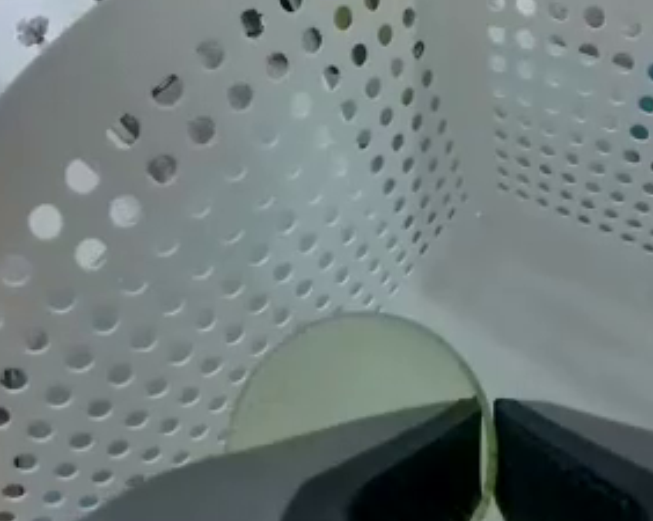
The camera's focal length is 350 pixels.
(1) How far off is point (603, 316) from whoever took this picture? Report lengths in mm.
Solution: about 158 mm
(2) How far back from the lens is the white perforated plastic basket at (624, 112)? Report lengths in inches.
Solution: about 3.7 in
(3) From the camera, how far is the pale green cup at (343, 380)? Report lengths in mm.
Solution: about 130 mm
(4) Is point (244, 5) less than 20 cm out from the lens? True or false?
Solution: true
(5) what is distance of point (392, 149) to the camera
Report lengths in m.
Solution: about 0.160 m
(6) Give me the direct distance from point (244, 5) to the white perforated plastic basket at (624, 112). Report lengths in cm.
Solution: about 14.0 cm
